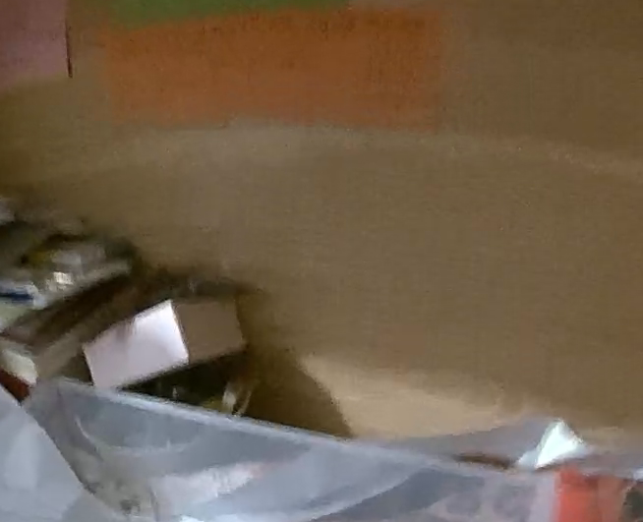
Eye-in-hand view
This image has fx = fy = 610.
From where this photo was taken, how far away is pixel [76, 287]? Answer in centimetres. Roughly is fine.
Maybe 33 cm.
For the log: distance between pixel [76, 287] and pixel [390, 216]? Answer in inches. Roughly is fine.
Around 7 in, point to point.
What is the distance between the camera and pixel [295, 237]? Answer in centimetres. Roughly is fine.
It's about 36 cm away.
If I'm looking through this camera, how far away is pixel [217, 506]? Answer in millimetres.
Its depth is about 300 mm.
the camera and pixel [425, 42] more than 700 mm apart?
No.
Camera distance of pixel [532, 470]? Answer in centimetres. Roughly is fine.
It's about 34 cm away.
